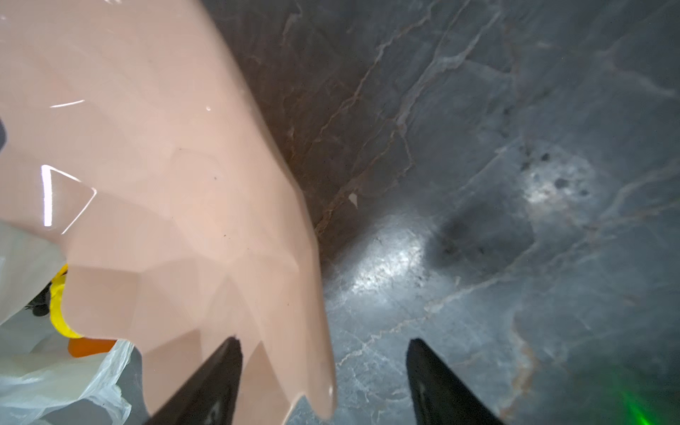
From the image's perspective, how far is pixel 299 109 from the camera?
117 mm

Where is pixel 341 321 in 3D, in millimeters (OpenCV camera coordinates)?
(10, 67, 156)

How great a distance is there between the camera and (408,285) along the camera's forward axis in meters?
0.126

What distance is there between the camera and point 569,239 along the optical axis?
9.0 cm

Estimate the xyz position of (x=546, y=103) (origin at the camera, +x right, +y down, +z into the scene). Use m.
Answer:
(0.074, -0.034, 0.080)

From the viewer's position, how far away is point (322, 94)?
0.110 m

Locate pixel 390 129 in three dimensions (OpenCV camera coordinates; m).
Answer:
(0.028, -0.034, 0.103)

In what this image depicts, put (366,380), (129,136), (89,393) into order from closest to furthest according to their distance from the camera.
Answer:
(129,136) < (366,380) < (89,393)

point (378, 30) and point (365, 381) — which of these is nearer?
point (378, 30)

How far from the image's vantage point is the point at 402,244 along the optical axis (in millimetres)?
119

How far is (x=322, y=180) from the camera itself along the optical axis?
0.126m

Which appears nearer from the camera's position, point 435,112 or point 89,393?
point 435,112

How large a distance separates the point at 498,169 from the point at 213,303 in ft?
0.614

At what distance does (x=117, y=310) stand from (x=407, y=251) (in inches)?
8.54

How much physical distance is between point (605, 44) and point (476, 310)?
101 mm

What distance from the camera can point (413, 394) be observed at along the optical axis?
8.7 centimetres

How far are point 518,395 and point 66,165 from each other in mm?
294

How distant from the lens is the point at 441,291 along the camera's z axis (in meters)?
0.119

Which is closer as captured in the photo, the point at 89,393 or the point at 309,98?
the point at 309,98

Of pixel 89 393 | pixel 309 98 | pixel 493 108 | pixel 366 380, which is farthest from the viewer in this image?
pixel 89 393

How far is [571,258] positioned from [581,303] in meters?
0.020

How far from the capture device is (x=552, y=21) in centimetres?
7.3

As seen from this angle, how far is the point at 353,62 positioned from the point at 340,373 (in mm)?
185
